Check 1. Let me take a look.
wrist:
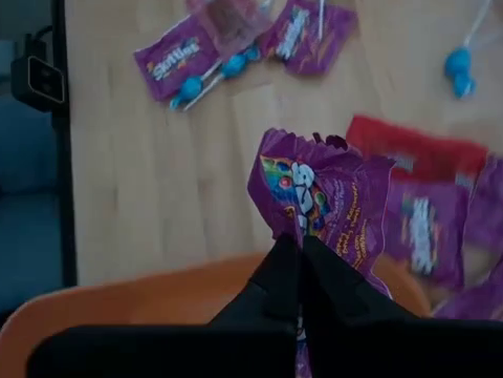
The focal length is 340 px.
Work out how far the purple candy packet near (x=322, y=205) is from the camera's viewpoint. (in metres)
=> 0.12m from the camera.
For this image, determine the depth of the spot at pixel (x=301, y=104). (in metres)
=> It's 0.32m away.
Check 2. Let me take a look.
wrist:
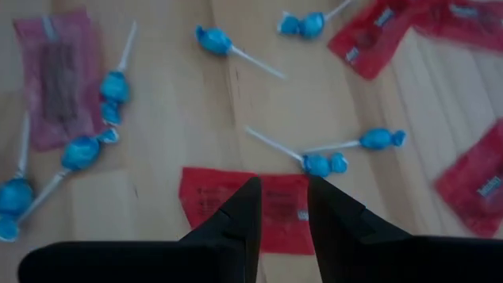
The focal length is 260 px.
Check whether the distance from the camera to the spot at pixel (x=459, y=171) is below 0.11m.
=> no
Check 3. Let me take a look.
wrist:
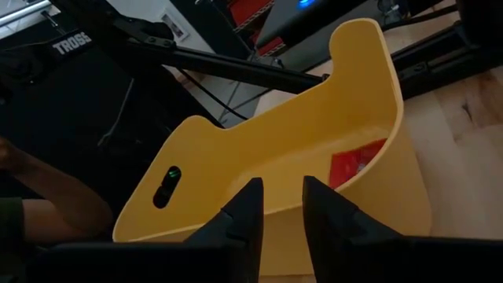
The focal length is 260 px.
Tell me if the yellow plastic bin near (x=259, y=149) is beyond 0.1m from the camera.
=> yes
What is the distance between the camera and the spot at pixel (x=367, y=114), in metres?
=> Roughly 0.27m from the viewpoint.
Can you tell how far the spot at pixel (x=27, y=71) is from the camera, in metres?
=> Its depth is about 0.43m.
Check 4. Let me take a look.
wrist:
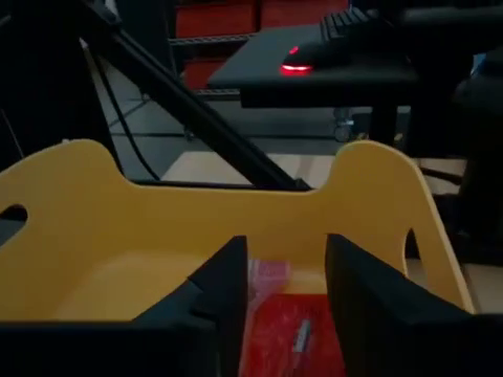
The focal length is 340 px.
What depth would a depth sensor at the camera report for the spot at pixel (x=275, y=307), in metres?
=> Depth: 0.25m.
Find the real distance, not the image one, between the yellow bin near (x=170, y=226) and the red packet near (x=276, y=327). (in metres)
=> I get 0.12m.
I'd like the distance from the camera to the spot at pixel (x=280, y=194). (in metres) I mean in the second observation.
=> The camera is 0.21m from the spot at pixel (x=280, y=194).
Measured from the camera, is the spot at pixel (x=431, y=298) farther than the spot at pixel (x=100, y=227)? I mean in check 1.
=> no
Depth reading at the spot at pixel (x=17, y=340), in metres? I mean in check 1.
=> About 0.23m from the camera.
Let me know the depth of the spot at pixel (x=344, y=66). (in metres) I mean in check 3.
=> About 0.24m.
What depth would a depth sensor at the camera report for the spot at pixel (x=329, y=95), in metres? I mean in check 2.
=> Looks like 0.23m.
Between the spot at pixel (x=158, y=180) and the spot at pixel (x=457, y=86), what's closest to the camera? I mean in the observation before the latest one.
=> The spot at pixel (x=457, y=86) is nearer.
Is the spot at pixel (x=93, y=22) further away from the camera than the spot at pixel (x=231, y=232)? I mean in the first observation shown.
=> yes
